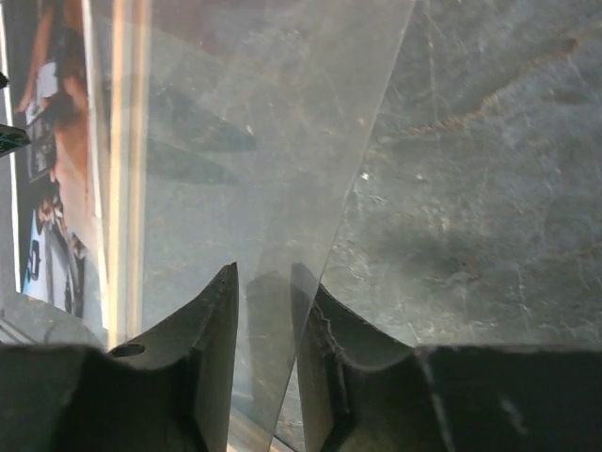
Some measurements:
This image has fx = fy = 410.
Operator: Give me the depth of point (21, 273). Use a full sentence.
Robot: From where the picture was taken, point (21, 273) is about 553 mm away.
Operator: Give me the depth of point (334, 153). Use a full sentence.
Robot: From where the picture was taken, point (334, 153) is about 194 mm away.
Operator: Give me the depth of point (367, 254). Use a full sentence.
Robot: From where the picture was taken, point (367, 254) is about 186 mm away.
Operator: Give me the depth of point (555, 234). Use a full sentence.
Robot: From where the picture was taken, point (555, 234) is about 140 mm away.
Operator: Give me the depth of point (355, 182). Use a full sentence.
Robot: From where the picture was taken, point (355, 182) is about 188 mm away.
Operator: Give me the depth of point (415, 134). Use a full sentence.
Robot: From where the picture was taken, point (415, 134) is about 168 mm away.
